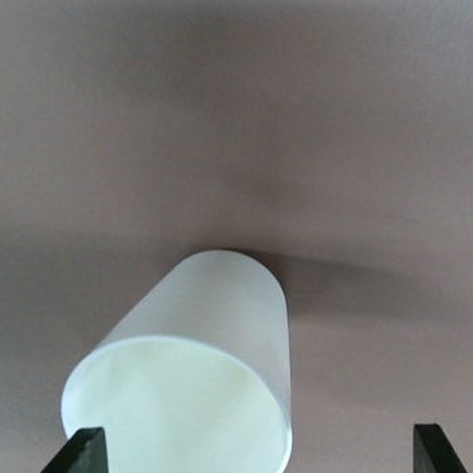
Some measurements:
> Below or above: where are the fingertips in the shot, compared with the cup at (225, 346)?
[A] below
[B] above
A
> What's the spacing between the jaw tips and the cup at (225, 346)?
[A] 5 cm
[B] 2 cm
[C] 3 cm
C
